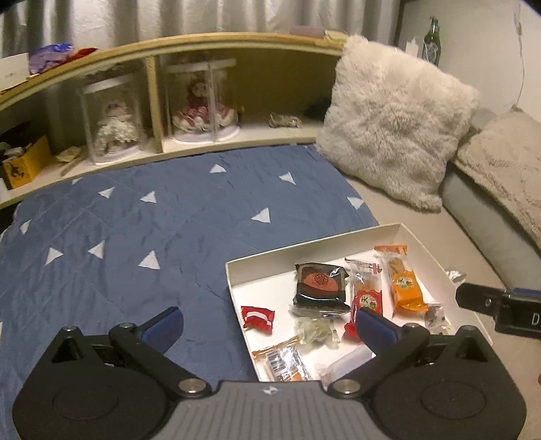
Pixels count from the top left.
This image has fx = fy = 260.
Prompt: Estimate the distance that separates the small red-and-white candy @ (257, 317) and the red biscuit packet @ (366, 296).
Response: About 5.9 inches

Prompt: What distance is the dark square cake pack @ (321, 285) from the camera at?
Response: About 13.3 inches

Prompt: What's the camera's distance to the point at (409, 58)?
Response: About 18.7 inches

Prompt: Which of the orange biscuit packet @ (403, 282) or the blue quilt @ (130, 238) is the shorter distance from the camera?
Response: The orange biscuit packet

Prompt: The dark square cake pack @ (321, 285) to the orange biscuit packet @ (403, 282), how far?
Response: About 5.3 inches

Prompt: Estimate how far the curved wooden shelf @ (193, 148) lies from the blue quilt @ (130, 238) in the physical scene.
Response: About 11.9 inches

